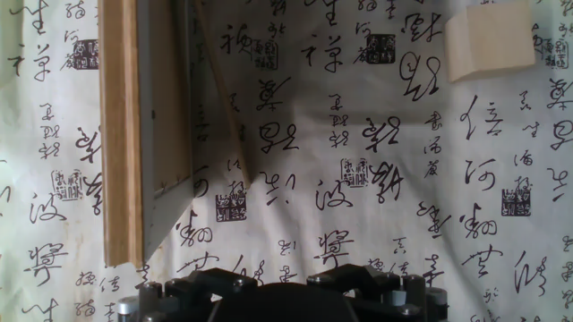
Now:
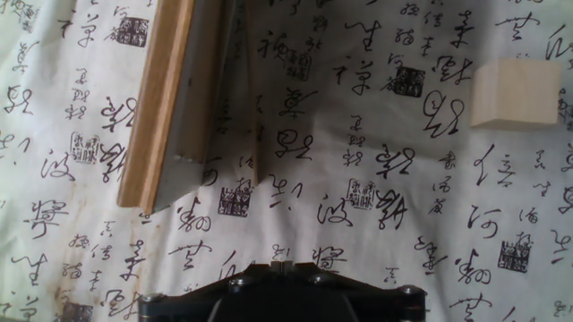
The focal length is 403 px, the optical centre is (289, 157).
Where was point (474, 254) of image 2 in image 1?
[476, 208]
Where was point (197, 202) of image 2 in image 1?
[194, 215]
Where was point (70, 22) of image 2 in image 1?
[21, 58]
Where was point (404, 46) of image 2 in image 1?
[368, 13]
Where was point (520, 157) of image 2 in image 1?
[505, 103]
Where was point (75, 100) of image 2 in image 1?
[46, 138]
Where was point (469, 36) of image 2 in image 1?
out of view
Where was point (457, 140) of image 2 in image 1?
[440, 99]
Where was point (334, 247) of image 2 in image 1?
[339, 230]
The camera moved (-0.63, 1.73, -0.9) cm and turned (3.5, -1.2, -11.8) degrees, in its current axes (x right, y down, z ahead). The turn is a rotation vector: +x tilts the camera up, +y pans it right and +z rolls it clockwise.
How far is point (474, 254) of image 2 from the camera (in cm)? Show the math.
Same point in image 1: (476, 208)
Lens distortion: small
With the camera's turn undone = (476, 208) rotated by (-3.5, 1.2, 11.8) degrees = (471, 273)
Disparity in y = 273 - 254 = 19 px
Pixels from centre = 273 - 157 = 116 px
Depth = (focal length * move down - pixels from centre * move ahead) / disparity = (403 * 1.73 - 116 * (-0.9)) / 19 = (697.19 - (-104.4)) / 19 = 801.59 / 19 = 42.2 cm
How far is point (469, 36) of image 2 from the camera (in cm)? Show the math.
Same point in image 1: out of view, so can't triangulate
Depth by eye ≈ 44.3 cm
